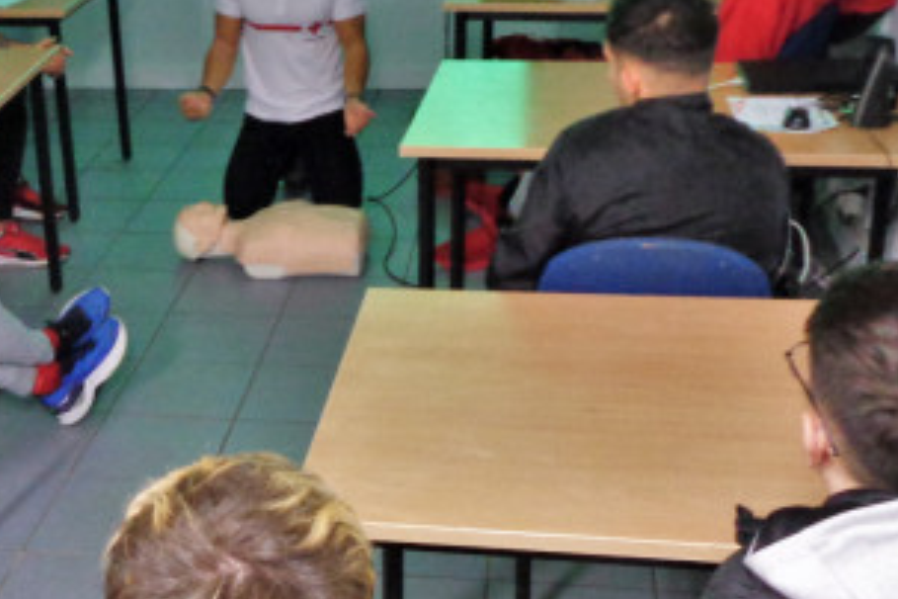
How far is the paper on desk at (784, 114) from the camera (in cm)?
330.3
